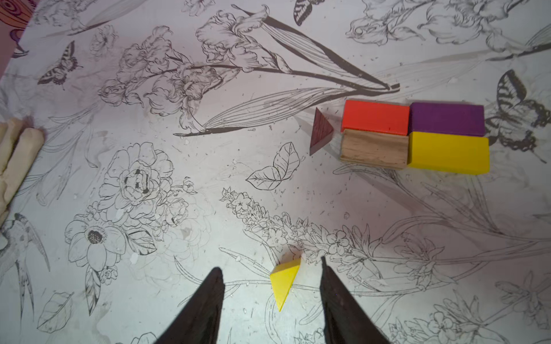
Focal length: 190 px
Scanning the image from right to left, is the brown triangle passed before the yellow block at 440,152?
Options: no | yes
no
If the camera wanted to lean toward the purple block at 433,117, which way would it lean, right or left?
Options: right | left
right
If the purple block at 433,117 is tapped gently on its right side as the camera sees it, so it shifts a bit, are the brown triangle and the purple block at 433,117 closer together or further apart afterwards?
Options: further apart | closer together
closer together
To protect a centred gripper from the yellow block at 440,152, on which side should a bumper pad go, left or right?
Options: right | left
right
